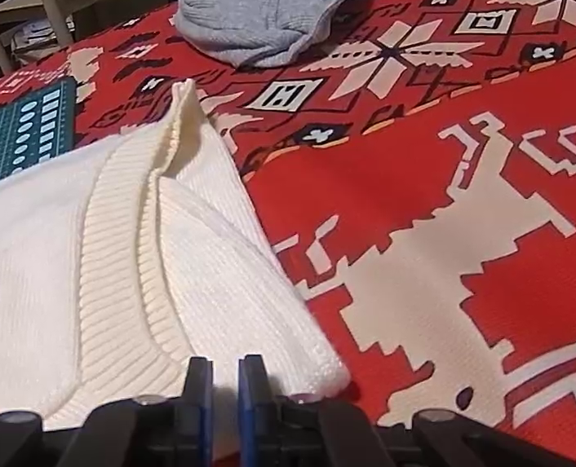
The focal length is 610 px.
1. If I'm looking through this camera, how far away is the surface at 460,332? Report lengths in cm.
16.9 cm.
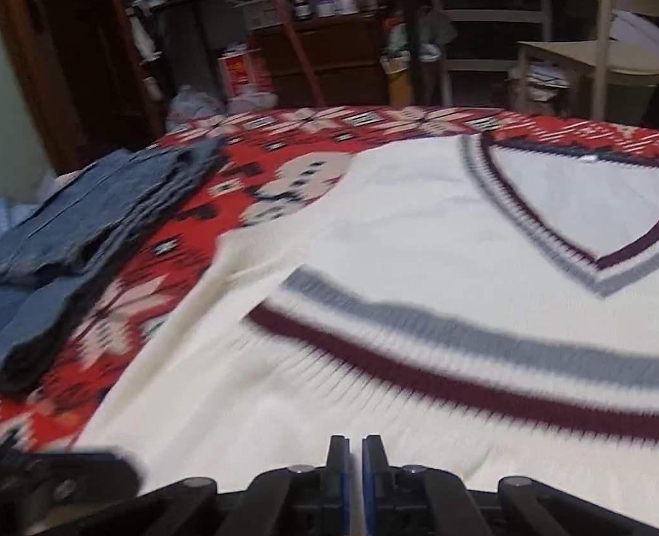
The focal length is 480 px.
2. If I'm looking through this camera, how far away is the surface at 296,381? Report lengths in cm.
19.5 cm.
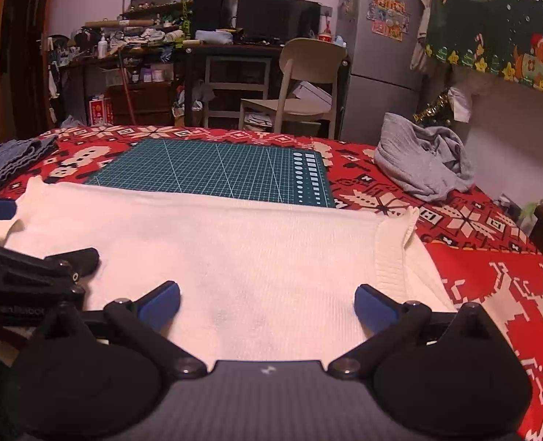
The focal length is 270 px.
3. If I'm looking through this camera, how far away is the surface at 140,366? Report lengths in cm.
4.9 cm.
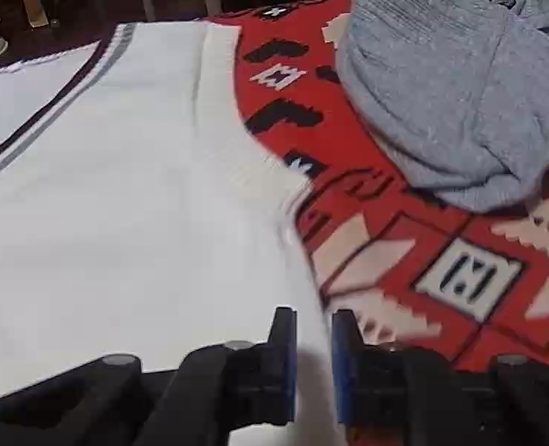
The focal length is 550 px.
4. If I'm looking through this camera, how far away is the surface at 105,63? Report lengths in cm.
35.9 cm.
